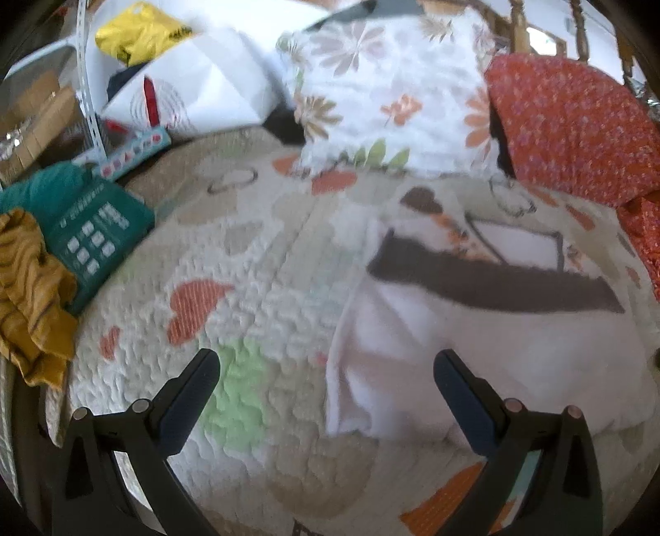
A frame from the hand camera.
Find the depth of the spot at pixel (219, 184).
It's 45.5 centimetres away.
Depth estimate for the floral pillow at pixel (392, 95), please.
Roughly 38.5 centimetres.
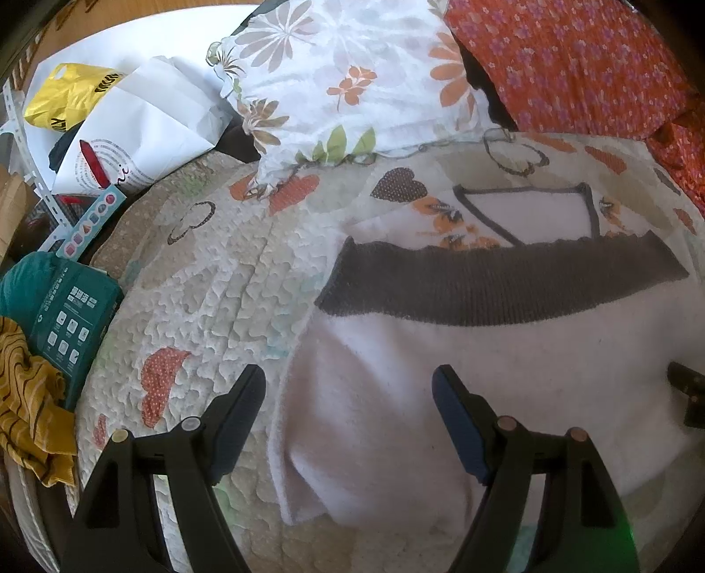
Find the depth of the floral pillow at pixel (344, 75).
It's 32.3 centimetres away.
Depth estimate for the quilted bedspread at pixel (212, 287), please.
Roughly 28.8 centimetres.
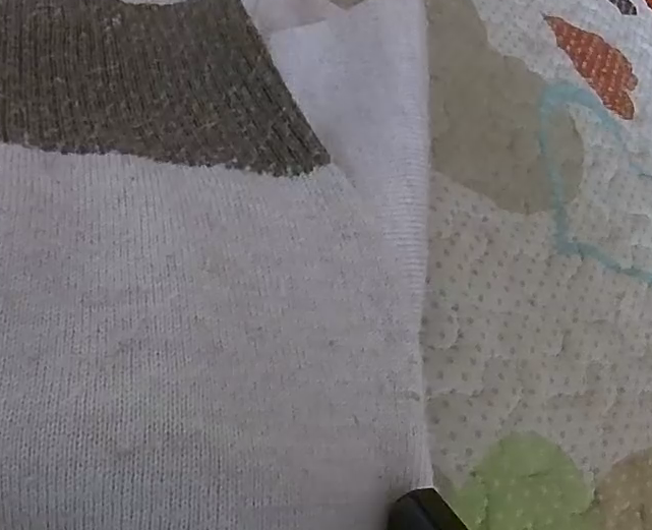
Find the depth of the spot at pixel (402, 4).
It's 17.3 centimetres away.
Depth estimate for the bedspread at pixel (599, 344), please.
Roughly 18.9 centimetres.
